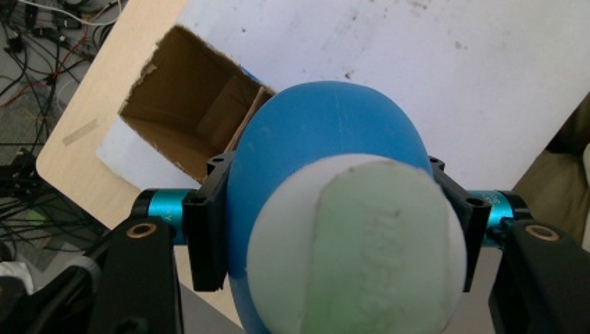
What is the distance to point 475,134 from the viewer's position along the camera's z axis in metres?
0.382

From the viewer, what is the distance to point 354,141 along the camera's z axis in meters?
0.079

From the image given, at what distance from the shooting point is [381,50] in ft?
1.284

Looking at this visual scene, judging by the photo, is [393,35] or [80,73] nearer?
[393,35]

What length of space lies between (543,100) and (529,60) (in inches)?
2.10

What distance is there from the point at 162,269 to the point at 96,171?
488 mm

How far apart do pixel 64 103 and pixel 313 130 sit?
4.665 feet

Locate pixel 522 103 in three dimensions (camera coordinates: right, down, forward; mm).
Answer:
(288, -79, 375)

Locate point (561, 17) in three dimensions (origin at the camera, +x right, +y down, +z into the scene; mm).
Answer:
(328, -182, 367)

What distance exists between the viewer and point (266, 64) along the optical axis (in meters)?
0.409

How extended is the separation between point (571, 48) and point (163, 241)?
1.647 ft

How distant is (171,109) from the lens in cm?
33.7

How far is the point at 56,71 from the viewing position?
116.2 cm

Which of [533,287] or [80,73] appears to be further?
[80,73]

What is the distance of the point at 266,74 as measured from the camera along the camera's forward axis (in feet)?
1.342

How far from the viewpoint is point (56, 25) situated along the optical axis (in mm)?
1150

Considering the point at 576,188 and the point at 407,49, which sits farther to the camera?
the point at 576,188

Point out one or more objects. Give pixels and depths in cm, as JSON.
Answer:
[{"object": "bottle", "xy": [327, 139], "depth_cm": 7.9}]
